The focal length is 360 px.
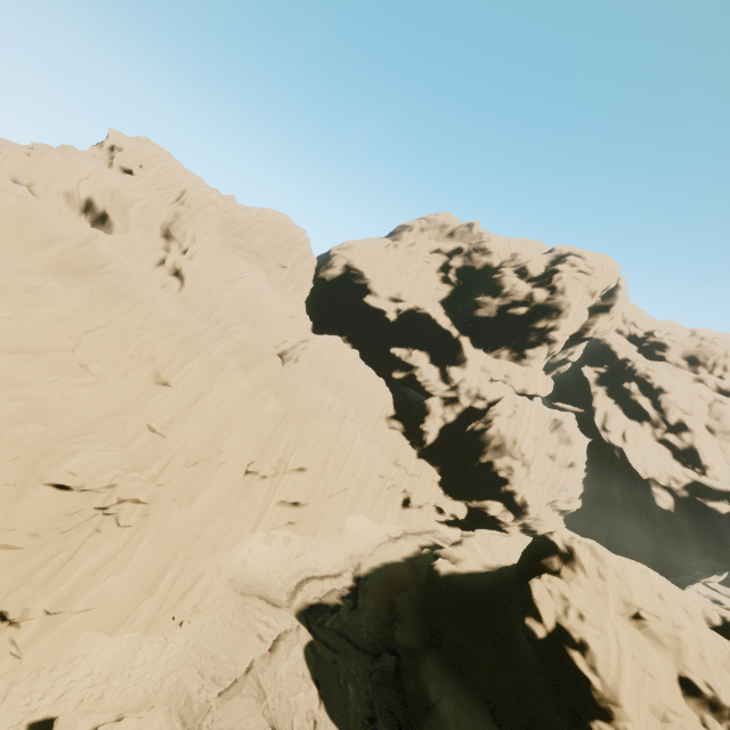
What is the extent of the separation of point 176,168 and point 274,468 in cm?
4129

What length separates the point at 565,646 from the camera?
14180 millimetres

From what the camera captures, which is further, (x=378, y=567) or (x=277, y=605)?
(x=378, y=567)

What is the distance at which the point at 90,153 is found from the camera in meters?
43.2

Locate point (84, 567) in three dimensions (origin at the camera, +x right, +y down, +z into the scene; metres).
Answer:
(-11.96, 8.65, 15.59)

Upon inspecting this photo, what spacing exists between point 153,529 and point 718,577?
7458 centimetres

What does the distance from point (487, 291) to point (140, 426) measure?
4141 centimetres

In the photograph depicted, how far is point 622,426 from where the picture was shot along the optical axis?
49469mm

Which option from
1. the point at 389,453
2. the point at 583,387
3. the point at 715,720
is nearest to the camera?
the point at 715,720

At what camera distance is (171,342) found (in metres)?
22.8

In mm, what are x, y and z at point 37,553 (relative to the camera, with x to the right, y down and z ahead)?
(-13168, 7580, 14656)

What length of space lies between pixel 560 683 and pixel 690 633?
5.68 meters

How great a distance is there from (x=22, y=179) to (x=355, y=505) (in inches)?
1564

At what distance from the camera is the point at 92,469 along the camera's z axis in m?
16.0

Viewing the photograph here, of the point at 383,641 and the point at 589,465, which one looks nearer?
the point at 383,641

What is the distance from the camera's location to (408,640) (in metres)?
21.1

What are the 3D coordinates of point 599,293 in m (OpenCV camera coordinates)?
(29.24, -8.89, 45.53)

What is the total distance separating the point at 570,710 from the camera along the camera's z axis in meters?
13.8

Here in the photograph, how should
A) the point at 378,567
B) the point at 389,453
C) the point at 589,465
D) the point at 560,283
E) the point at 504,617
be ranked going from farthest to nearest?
1. the point at 589,465
2. the point at 560,283
3. the point at 389,453
4. the point at 378,567
5. the point at 504,617

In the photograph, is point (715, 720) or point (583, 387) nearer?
point (715, 720)

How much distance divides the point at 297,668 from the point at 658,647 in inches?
618

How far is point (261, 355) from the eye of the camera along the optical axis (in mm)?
27078

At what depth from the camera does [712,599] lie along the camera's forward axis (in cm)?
6019
